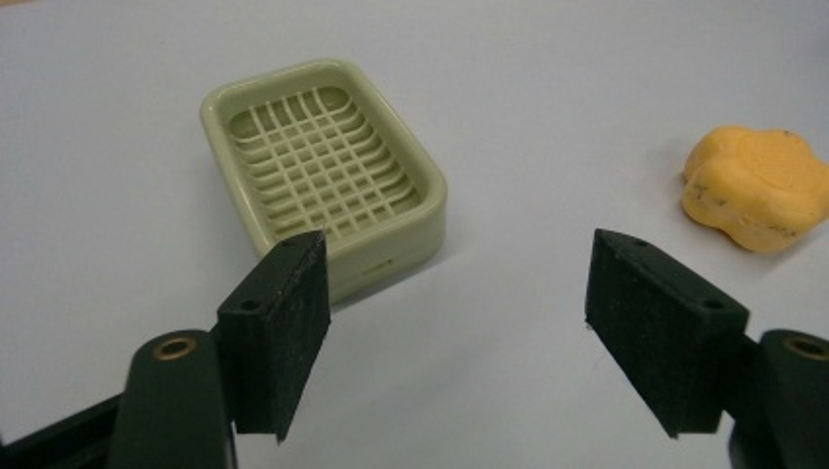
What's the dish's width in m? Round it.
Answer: 0.08 metres
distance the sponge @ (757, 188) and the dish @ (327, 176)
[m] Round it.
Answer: 0.20 metres
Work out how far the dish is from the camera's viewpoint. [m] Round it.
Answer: 0.20 metres
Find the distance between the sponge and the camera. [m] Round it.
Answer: 0.19 metres
